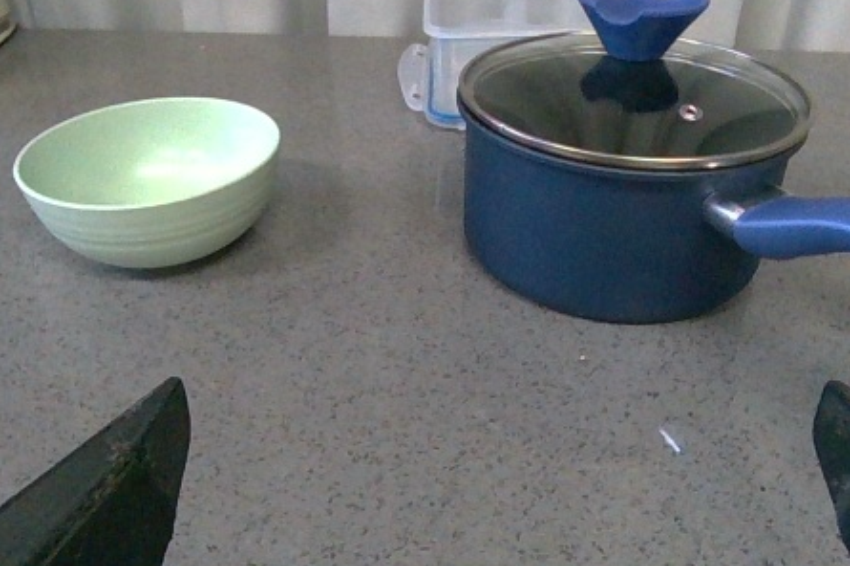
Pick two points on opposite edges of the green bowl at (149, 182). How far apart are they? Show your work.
True span ≈ 12.4 cm
Opposite edges: (16, 182), (272, 182)
Span in the image = 272 - 16 = 256 px
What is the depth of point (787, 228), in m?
0.286
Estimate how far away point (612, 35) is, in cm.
35.3
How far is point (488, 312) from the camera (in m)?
0.372
